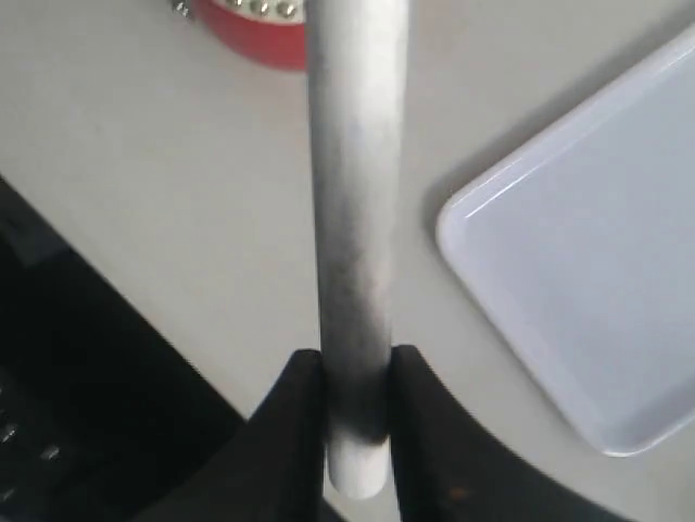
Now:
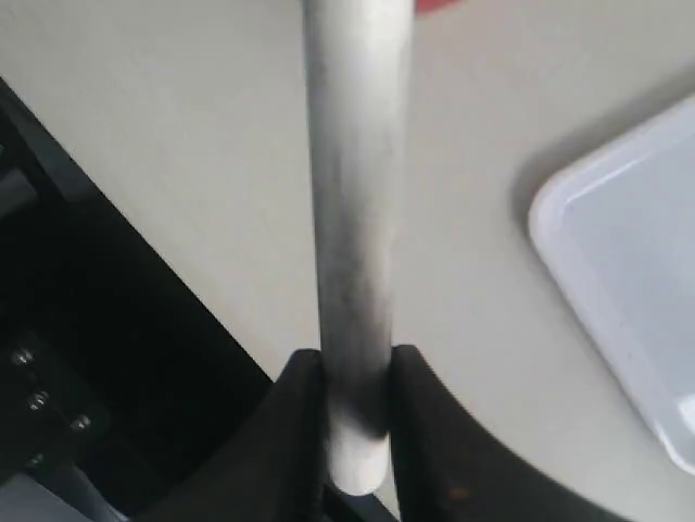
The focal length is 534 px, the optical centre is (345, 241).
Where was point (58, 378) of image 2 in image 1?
[24, 412]
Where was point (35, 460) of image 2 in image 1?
[6, 495]
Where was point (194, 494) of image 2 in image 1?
on the gripper
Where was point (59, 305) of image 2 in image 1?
[24, 346]
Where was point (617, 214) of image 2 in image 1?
[509, 225]
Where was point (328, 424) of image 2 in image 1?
moved
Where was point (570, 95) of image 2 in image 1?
[461, 131]
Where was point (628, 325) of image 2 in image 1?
[530, 319]
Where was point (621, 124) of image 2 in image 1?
[504, 152]
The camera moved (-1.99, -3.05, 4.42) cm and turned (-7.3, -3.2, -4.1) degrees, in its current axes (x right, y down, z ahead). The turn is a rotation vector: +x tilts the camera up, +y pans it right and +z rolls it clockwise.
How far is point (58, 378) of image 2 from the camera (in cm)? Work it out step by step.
In image 1: (24, 412)
Lens distortion: small
Corrected for the turn = (24, 412) rotated by (7.3, 3.2, 4.1) degrees = (63, 315)
Disparity in y = 315 − 378 = -63 px
Pixels from centre = 315 − 241 = 74 px
Depth = (focal length × move down − pixels from centre × move ahead) / disparity = (534 × (-3.05) − 74 × 4.42) / (-63) = (-1628.7 − 327.08) / (-63) = -1955.78 / (-63) = 31.0 cm
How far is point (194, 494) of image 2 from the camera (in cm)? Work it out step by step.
In image 1: it moves with the camera, so can't triangulate
Estimated depth ≈ 6.7 cm
